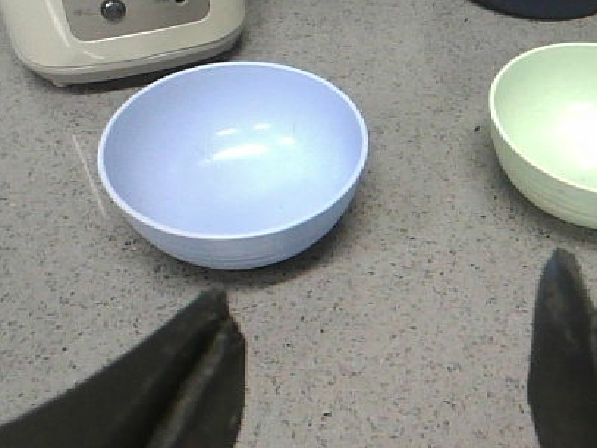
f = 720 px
<question>What's the left-right separation from the fingertips to the blue bowl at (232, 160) (inches)?</question>
<answer>3.7 inches left</answer>
<question>How far does the hand need to go straight ahead to be even with the blue bowl (inches)?</question>
<answer>~11.9 inches</answer>
